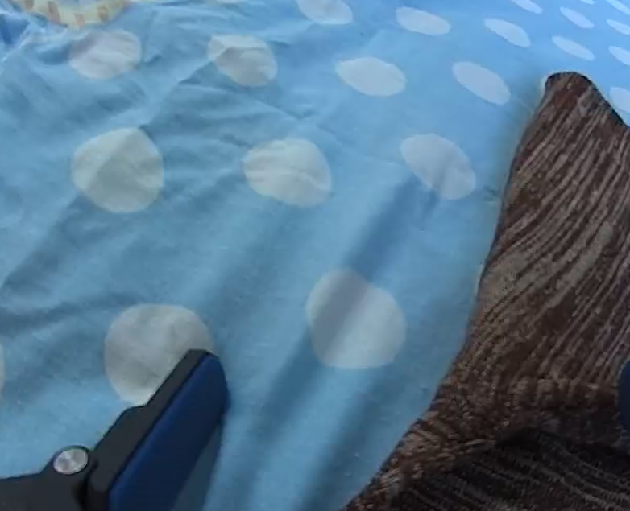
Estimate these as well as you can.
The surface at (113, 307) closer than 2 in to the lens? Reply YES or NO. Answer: NO
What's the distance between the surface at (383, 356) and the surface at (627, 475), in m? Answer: around 0.077 m
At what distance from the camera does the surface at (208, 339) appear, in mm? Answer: around 116 mm
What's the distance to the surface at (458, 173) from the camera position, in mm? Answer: around 171 mm
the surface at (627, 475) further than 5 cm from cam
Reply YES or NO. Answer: YES
